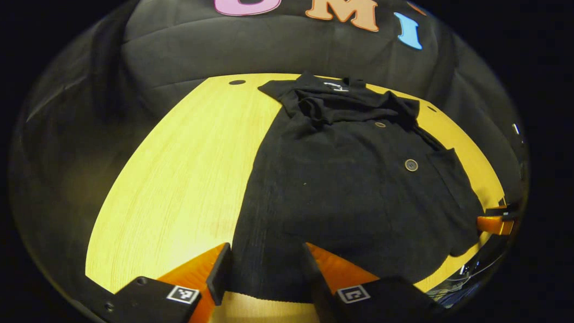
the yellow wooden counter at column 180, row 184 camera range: 16.9 cm
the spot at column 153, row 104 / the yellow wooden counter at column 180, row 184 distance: 70.7 cm
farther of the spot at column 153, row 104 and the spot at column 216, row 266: the spot at column 153, row 104
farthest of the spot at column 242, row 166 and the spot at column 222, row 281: the spot at column 242, row 166
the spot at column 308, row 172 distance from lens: 19.3 cm
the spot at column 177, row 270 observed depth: 7.2 cm
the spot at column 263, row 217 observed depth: 14.9 cm
